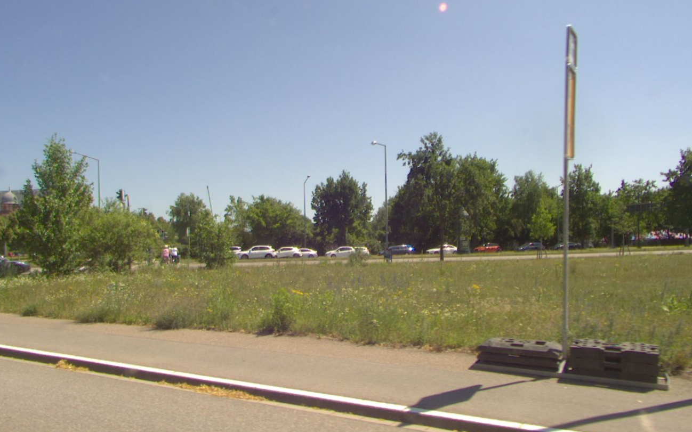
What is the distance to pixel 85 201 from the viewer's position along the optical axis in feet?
76.4

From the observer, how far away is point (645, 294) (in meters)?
14.6

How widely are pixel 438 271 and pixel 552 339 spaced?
73.1 ft

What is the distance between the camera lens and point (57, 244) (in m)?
22.4

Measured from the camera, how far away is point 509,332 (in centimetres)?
751

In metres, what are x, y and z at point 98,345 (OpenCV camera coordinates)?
(-3.74, 1.89, 7.66)

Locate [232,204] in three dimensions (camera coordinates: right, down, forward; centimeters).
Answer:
(-1526, -150, 6993)

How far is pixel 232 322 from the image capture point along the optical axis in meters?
8.83

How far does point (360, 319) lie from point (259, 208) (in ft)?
197

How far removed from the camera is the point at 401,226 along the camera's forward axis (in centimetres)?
7555

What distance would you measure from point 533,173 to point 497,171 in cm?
576

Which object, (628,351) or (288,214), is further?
(288,214)

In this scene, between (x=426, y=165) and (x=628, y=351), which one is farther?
(x=426, y=165)

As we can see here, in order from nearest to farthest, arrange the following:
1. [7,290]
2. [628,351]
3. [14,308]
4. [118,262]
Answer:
[628,351], [14,308], [7,290], [118,262]

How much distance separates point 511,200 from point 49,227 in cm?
6172

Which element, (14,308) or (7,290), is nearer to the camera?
(14,308)

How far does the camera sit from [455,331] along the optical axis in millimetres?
7322

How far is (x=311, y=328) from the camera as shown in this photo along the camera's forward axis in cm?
825

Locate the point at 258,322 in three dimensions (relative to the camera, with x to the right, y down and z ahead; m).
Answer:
(-1.50, 1.75, 8.81)

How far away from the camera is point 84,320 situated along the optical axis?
10.2 metres

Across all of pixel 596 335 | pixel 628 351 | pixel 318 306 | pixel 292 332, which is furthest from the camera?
pixel 318 306

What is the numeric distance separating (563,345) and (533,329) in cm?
192

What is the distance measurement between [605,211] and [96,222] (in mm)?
76587
